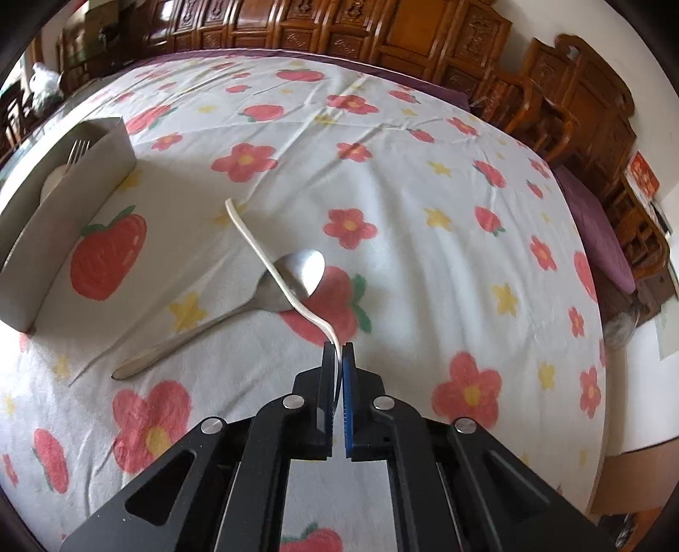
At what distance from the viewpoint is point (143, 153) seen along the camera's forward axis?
187 millimetres

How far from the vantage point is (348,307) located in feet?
0.491

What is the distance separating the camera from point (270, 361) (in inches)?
5.05

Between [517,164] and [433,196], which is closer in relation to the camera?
[433,196]

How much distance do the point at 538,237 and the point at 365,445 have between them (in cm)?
28.6

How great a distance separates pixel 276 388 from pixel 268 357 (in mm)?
17

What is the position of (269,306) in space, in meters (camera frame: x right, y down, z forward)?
(-0.038, 0.011, 0.142)

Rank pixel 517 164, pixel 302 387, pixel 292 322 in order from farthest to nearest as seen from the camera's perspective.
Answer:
pixel 517 164, pixel 292 322, pixel 302 387

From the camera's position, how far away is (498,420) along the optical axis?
130 millimetres

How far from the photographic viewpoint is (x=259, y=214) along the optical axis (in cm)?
17.0

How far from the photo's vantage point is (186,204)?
0.541 feet

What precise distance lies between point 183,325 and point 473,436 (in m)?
0.145

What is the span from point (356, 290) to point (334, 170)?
11.2 centimetres

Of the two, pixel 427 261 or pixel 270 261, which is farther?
pixel 427 261

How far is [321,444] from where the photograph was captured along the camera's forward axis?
0.065m

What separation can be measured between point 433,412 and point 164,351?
155 millimetres

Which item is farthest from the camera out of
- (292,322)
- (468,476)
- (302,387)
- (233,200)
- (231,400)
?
(233,200)

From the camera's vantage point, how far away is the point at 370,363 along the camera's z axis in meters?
0.137

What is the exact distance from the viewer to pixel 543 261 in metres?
0.208

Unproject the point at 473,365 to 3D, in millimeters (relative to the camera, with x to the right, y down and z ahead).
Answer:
(86, 50, 145)

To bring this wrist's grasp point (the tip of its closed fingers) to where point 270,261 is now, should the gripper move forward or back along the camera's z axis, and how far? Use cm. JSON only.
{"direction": "forward", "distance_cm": 2.3}

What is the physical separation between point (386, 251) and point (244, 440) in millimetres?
142

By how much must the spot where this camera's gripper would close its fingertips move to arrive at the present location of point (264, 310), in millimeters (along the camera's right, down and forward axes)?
(-42, -23, 11)

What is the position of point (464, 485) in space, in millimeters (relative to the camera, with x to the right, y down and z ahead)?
(33, 52, 48)

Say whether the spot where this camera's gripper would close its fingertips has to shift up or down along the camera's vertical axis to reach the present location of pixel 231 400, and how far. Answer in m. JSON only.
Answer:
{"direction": "down", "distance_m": 0.021}

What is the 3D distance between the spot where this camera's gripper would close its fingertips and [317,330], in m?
0.021

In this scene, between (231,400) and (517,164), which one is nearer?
(231,400)
